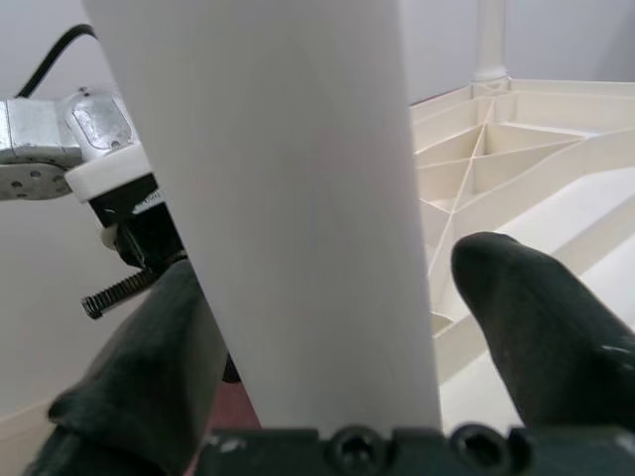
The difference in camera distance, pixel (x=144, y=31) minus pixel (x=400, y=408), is -2.2 cm.
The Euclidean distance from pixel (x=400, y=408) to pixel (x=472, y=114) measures 43.2 cm.
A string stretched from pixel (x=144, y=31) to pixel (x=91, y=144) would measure 19.7 cm.
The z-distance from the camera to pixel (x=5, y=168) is 22.4 cm.
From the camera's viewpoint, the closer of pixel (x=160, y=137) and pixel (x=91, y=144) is pixel (x=160, y=137).
